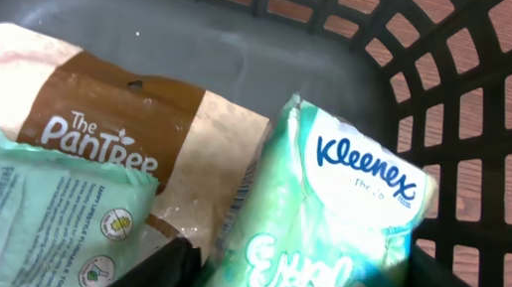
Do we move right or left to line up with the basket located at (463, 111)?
Confirmed: right.
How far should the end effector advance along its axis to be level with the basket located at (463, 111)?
Around 0.069 metres to go.
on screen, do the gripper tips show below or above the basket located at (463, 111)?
In the picture, the gripper tips are below the basket located at (463, 111).
